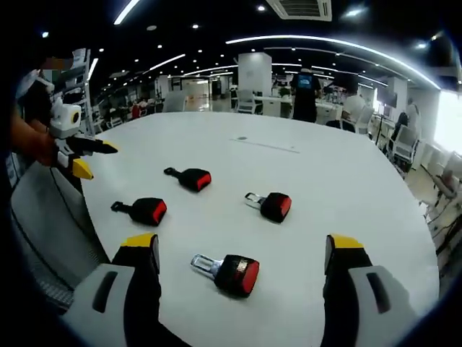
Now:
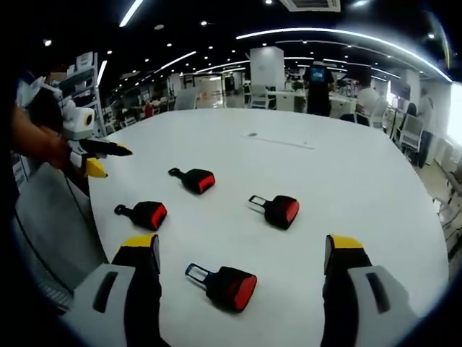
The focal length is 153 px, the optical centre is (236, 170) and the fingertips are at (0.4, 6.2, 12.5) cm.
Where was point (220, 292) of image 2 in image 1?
[226, 279]
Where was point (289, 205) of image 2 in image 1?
[282, 201]
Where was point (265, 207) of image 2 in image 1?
[260, 203]
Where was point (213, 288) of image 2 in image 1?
[220, 276]
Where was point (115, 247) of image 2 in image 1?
[115, 245]
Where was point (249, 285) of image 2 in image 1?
[253, 270]
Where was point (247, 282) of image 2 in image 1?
[251, 267]
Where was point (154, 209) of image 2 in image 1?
[154, 205]
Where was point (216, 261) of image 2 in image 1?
[219, 252]
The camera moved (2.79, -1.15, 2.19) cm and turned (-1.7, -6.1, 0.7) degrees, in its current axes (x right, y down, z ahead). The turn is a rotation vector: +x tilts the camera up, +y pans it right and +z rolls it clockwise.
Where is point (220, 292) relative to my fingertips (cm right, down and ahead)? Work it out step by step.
Same point in image 1: (226, 279)
Lens distortion: too large to triangulate
Depth by eye ≈ 13.1 cm
Right of the camera ≈ -1.8 cm
Down from the camera ≈ 13.6 cm
From the fingertips = (right, down, depth) - fingertips = (-1.8, 13.6, 13.1) - (0.4, 6.2, 12.5) = (-2.2, 7.4, 0.6) cm
Is that point where the fingertips would close? no
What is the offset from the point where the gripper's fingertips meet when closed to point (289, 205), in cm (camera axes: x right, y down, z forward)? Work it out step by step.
Same point in image 1: (282, 201)
Lens distortion: too large to triangulate
Depth by eye ≈ 23.9 cm
Right of the camera ≈ 8.8 cm
Down from the camera ≈ 5.8 cm
From the fingertips = (right, down, depth) - fingertips = (8.8, 5.8, 23.9) - (0.4, 6.2, 12.5) = (8.4, -0.4, 11.4) cm
Is that point where the fingertips would close? no
